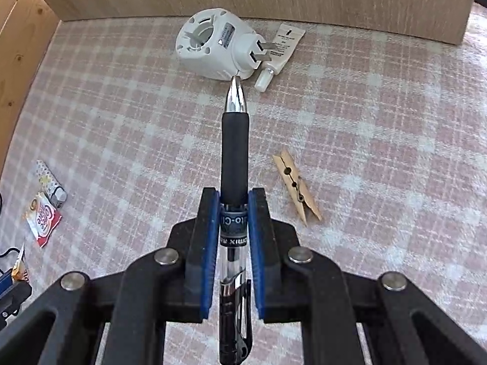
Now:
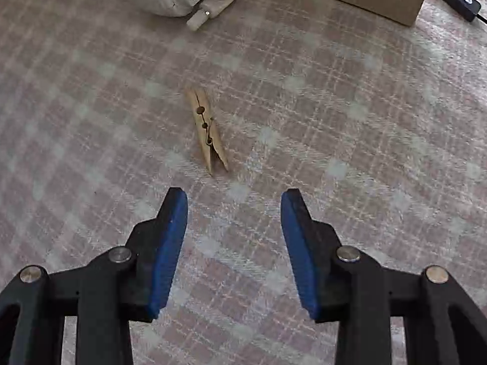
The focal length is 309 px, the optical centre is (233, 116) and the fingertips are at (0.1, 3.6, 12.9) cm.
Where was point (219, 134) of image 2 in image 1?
[308, 189]
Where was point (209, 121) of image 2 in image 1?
[297, 179]
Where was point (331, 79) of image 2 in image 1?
[398, 117]
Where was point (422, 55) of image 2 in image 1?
[474, 72]
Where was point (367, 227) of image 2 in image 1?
[445, 246]
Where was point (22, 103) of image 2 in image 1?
[107, 180]
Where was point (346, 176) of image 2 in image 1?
[423, 205]
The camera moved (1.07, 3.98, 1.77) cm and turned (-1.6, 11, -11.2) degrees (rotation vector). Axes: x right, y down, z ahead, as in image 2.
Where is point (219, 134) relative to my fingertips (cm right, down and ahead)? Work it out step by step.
In image 1: (308, 189)
Lens distortion: too large to triangulate
Depth by eye ≈ 20.5 cm
Right of the camera = (x - centre x) * depth / focal length = (219 - 233) * 20.5 / 309 = -0.9 cm
Down from the camera = (y - centre y) * depth / focal length = (134 - 116) * 20.5 / 309 = 1.2 cm
From the fingertips = (right, down, depth) - fingertips = (-0.9, 1.2, 20.5) - (0.1, 3.6, 12.9) = (-1.0, -2.4, 7.6) cm
Between the fingers? no
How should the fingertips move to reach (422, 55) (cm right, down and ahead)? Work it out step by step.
In image 1: (474, 72)
Lens distortion: too large to triangulate
Depth by eye ≈ 20.0 cm
Right of the camera ≈ 14.4 cm
Down from the camera ≈ -4.6 cm
From the fingertips = (right, down, depth) - fingertips = (14.4, -4.6, 20.0) - (0.1, 3.6, 12.9) = (14.3, -8.2, 7.1) cm
Between the fingers? no
